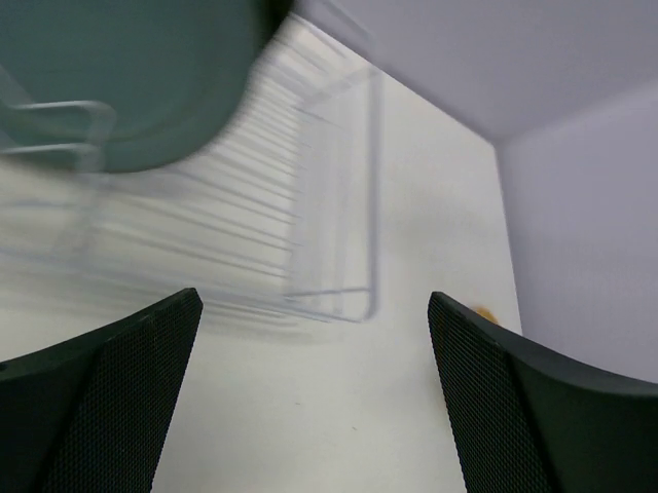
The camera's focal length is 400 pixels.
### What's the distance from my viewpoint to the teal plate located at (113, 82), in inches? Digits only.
9.9

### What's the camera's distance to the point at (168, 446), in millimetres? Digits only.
311

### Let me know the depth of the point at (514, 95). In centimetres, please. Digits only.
73.0

